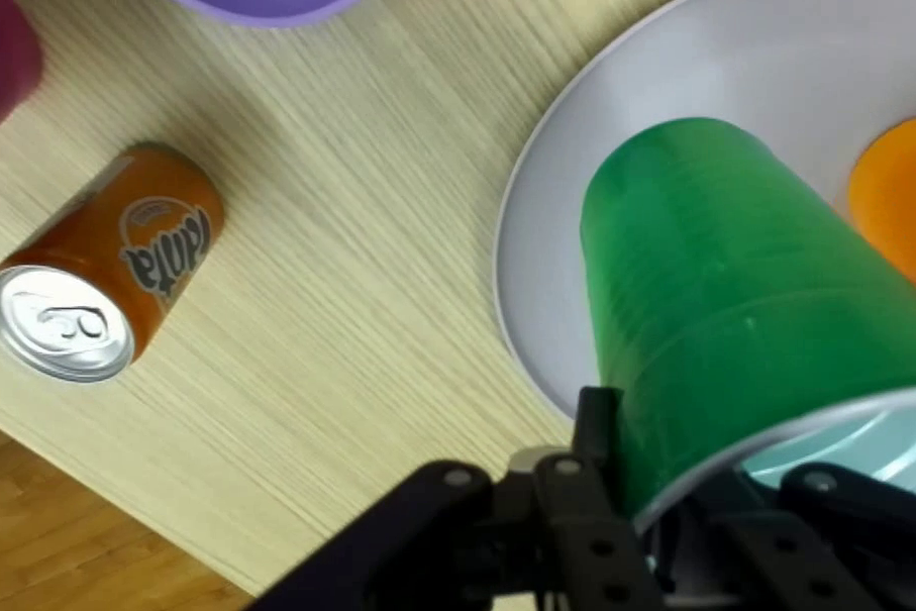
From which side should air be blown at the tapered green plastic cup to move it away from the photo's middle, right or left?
Left

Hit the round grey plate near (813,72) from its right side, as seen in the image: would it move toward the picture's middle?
Yes

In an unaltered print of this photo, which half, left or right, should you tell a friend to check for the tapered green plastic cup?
Right

